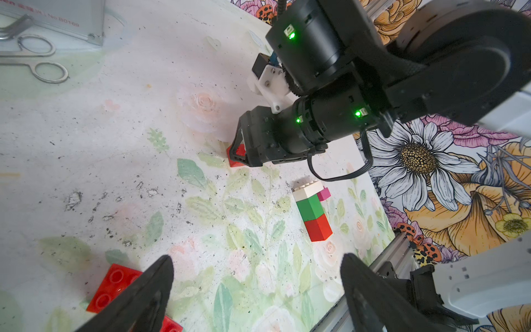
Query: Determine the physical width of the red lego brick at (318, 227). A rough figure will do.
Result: 4 centimeters
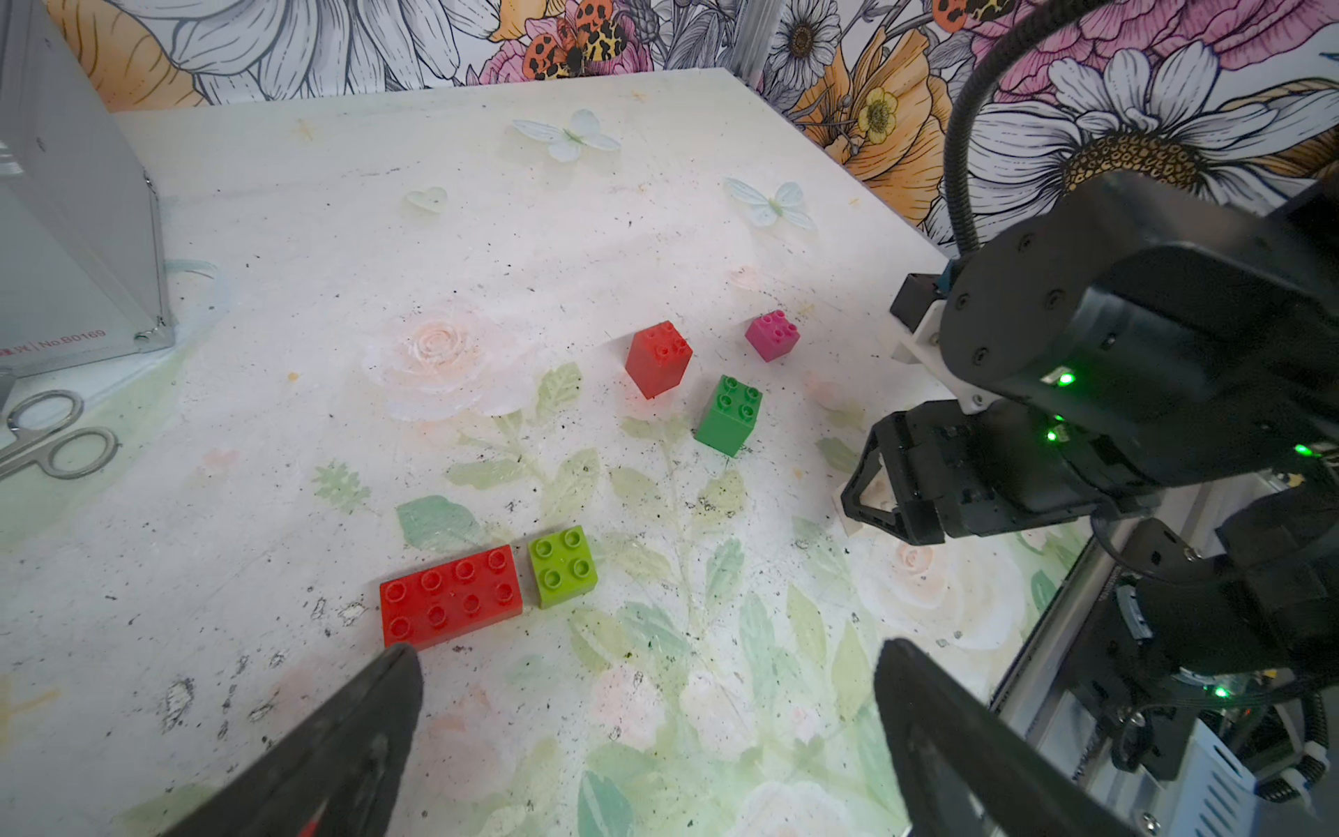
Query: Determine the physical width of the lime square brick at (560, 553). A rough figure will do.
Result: 3 centimeters
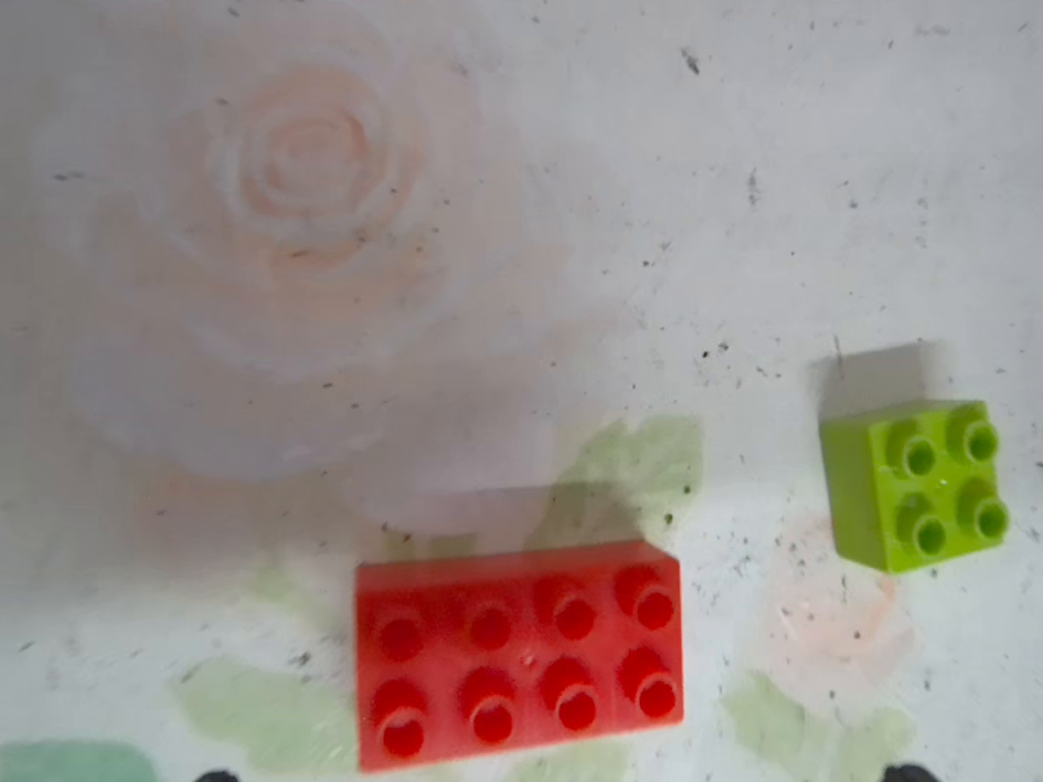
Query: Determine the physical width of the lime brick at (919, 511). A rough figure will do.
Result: 4 centimeters
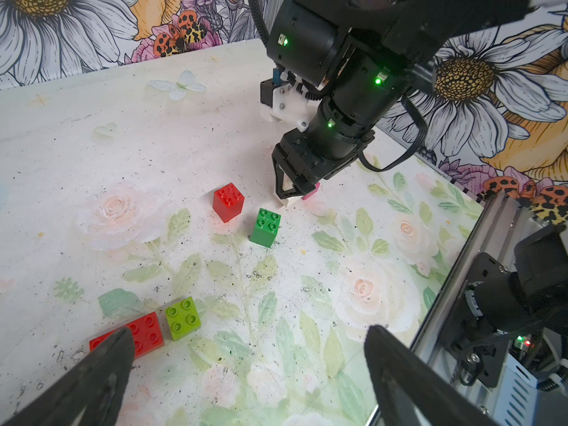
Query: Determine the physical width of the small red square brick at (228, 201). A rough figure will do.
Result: 4 centimeters
